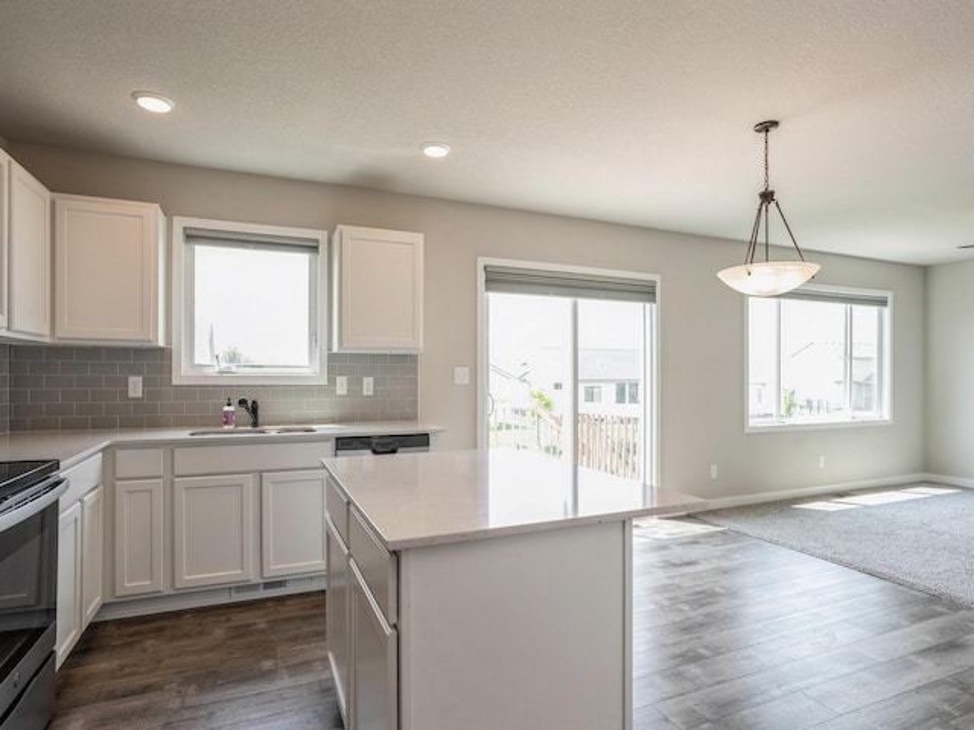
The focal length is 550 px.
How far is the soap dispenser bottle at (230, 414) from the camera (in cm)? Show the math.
Edges: (229, 397), (229, 428)
Actual size ≈ 18.0 cm
Size in pixels = 428 - 397 = 31 px
Distance from the camera = focal length * actual size / size in pixels = 550 * 18.0 / 31 = 319.4 cm
